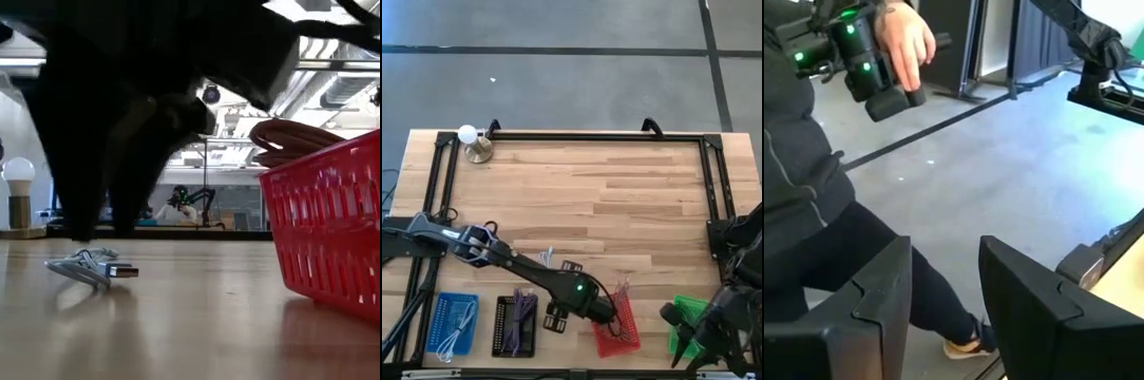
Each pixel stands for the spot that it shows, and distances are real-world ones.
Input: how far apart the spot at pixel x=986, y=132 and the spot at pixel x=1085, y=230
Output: approximately 0.98 m
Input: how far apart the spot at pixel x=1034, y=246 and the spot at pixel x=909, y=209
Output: approximately 0.62 m
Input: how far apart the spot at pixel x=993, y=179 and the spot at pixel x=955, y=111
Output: approximately 0.86 m
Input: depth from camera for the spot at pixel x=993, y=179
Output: approximately 1.94 m
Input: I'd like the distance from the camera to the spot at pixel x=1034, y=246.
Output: approximately 1.56 m
